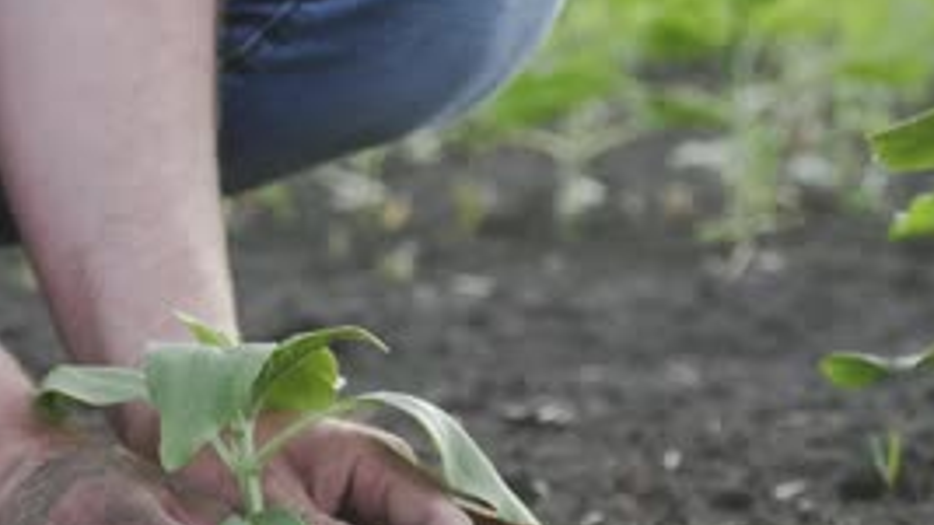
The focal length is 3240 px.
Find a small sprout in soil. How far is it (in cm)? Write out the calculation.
Position in the image: (267, 421)
Edges: (47, 376), (540, 523)
Size in the image = sqrt((540 - 47)^2 + (523 - 376)^2) = 514 px
Physical size ≈ 19.5 cm
Distance from the camera = focal length * physical size / size in the image = 3240 * 19.5 / 514 = 122.9 cm
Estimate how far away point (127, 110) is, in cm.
134.9
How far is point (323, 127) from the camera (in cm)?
160.2
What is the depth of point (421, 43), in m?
1.576
